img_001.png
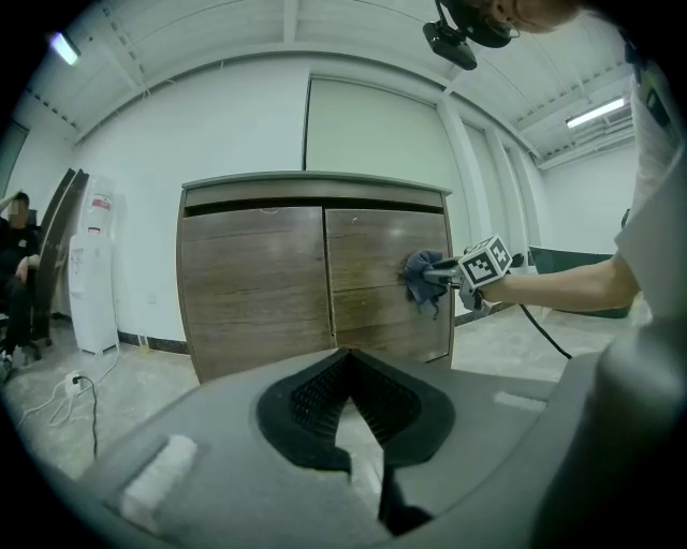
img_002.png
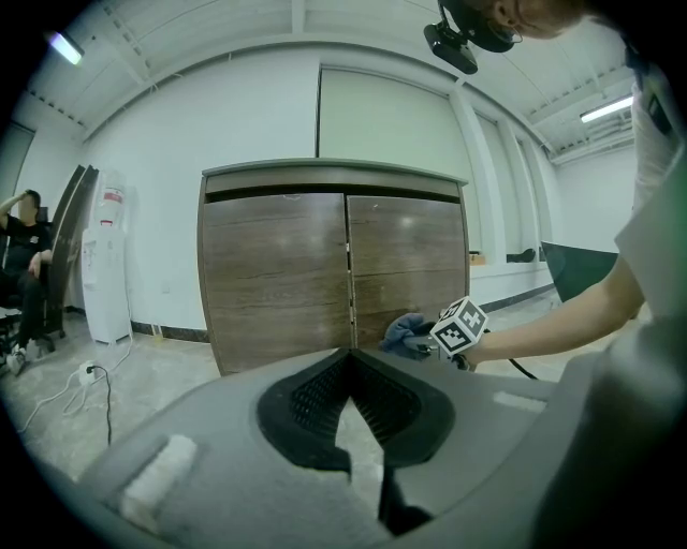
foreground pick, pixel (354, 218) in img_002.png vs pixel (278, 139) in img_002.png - Pixel (354, 218) in img_002.png
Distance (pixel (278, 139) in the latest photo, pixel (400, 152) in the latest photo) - 0.960 meters
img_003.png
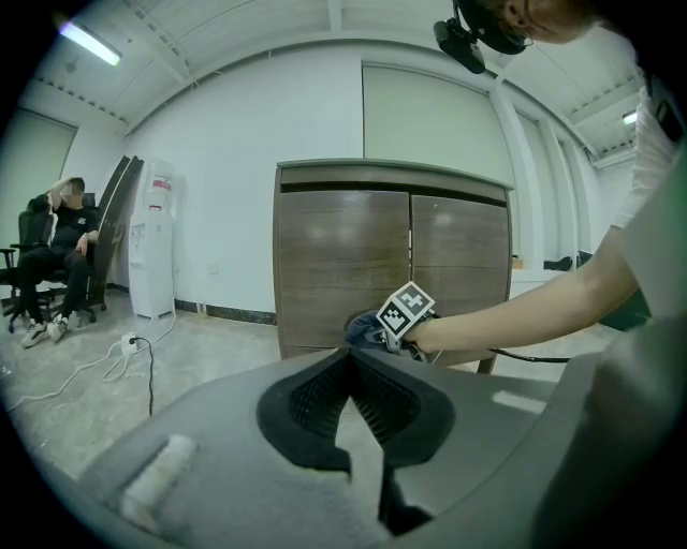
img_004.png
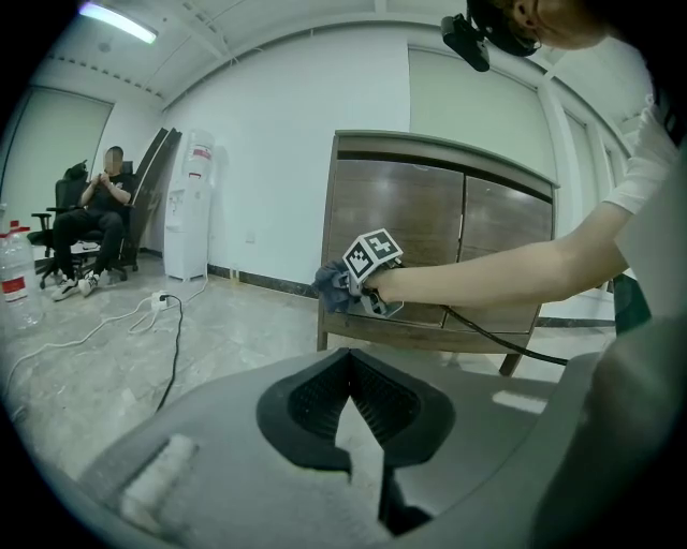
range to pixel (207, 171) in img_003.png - 0.918 meters
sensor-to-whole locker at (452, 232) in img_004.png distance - 0.378 meters
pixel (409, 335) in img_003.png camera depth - 0.296 meters
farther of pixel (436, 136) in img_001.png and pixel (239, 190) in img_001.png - Pixel (436, 136) in img_001.png
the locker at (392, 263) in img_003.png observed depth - 0.418 meters
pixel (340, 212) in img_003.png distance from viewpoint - 0.411 meters
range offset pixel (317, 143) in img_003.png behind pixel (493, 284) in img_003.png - 0.489 meters
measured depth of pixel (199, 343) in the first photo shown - 0.300 meters
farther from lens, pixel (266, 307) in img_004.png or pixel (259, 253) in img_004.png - Pixel (259, 253) in img_004.png
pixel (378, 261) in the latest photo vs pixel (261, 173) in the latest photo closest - Pixel (378, 261) in the latest photo
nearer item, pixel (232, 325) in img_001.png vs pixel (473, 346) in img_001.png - Pixel (232, 325) in img_001.png
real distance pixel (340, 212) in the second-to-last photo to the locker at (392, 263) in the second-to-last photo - 0.191 meters
